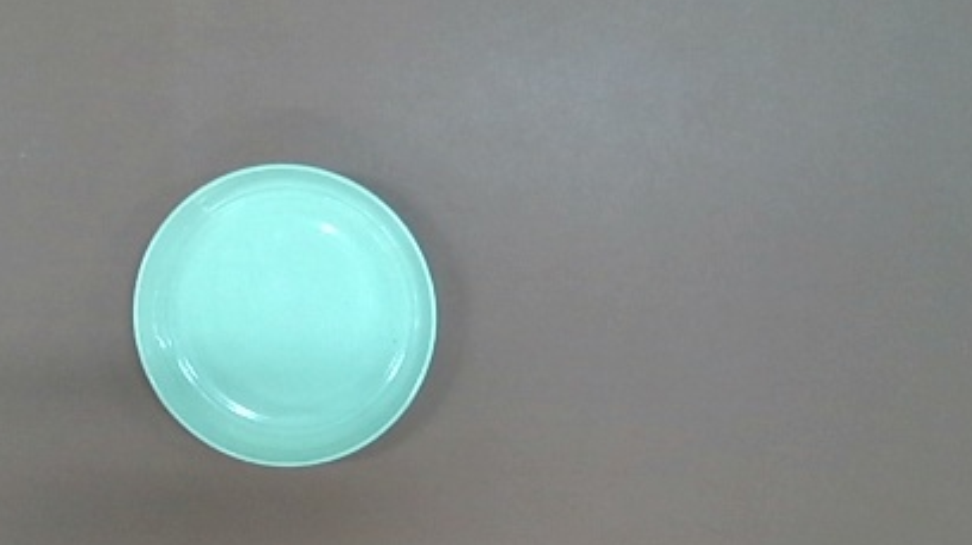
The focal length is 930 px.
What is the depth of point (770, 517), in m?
0.64
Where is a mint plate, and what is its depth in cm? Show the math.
Location: (287, 312)
Edges: (132, 316), (437, 316)
Size in pixels = 437 - 132 = 305 px
Physical size ≈ 20.0 cm
Distance = focal length · physical size / size in pixels = 930 · 20.0 / 305 = 61.0 cm
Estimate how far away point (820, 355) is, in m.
0.62
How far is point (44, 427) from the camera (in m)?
0.65
